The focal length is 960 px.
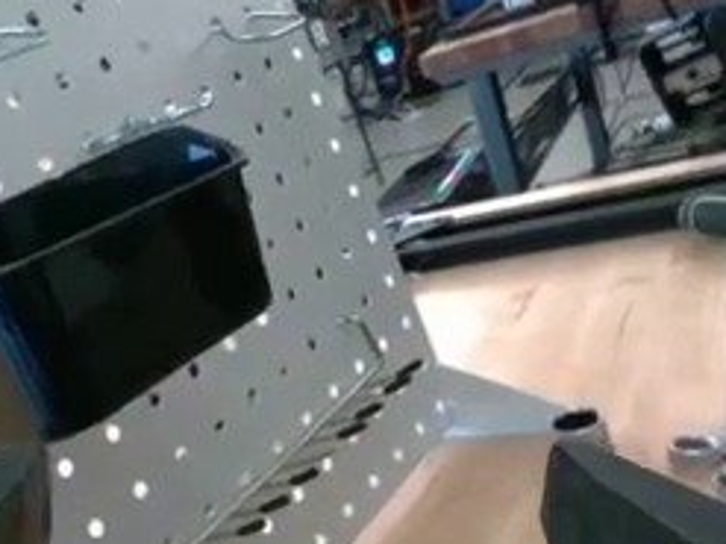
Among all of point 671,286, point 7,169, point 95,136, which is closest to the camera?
point 7,169

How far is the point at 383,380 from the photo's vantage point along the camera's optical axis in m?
0.476

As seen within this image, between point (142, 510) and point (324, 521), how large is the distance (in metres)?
0.105

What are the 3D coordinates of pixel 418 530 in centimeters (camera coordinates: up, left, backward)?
(-12.3, -2.5, -45.5)

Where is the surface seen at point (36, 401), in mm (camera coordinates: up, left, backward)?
(-29, 72, -202)

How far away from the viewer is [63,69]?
36.3 cm

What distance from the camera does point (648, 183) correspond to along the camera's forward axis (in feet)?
2.667

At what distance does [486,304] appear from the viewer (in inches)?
28.15

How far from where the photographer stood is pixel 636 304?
633 mm

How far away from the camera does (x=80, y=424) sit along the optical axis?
0.205 m

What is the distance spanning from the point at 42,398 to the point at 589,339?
450 millimetres

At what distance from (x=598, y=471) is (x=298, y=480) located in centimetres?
32.7

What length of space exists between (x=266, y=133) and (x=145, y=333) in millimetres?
246

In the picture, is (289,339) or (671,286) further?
(671,286)

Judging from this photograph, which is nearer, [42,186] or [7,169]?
[42,186]

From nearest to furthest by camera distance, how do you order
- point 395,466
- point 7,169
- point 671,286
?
1. point 7,169
2. point 395,466
3. point 671,286

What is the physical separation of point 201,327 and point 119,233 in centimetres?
3.3

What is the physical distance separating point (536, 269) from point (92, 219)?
0.498 meters

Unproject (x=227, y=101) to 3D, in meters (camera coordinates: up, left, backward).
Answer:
(0.077, 0.063, -0.433)

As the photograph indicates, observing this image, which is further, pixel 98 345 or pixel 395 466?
pixel 395 466

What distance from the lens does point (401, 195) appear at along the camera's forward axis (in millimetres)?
2360

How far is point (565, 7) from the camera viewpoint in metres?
2.048

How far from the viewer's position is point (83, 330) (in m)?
0.203
